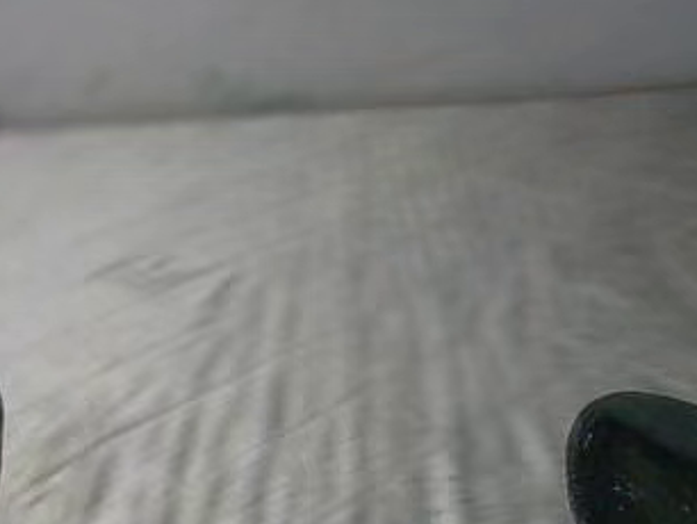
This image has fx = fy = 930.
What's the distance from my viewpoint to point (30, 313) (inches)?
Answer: about 36.7 in
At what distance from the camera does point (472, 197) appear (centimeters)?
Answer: about 115.1 cm
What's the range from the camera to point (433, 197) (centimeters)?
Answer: about 115.6 cm
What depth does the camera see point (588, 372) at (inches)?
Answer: about 31.7 in
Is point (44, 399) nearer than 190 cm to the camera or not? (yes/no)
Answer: yes
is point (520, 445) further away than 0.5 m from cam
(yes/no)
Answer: yes
